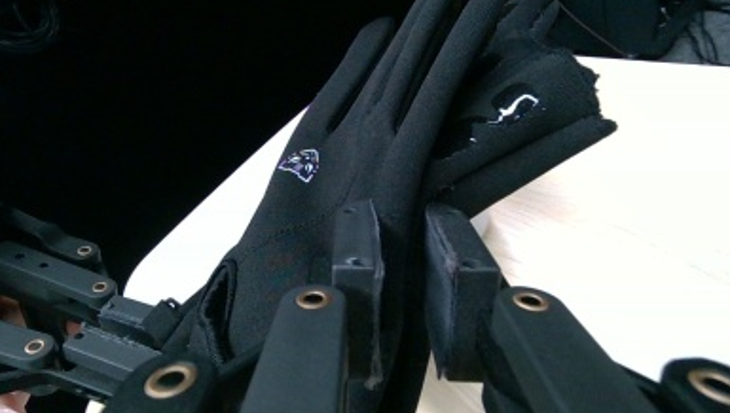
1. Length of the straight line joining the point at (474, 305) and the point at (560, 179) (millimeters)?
302 mm
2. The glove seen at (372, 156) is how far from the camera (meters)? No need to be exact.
0.11 m
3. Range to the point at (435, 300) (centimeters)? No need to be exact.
9 cm
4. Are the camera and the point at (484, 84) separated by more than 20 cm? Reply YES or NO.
NO
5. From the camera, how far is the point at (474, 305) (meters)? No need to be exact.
0.08 m
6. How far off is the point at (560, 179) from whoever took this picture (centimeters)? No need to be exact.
34 cm
